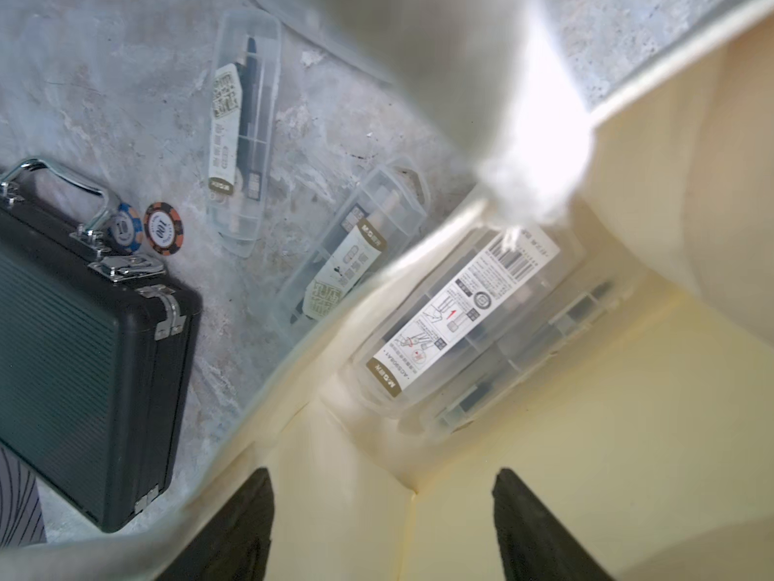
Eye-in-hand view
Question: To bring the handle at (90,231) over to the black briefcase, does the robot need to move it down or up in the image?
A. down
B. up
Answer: A

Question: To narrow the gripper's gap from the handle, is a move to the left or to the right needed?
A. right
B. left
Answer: B

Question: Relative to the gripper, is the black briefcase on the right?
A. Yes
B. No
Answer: B

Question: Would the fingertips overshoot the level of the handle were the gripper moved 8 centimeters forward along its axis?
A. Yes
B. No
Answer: B

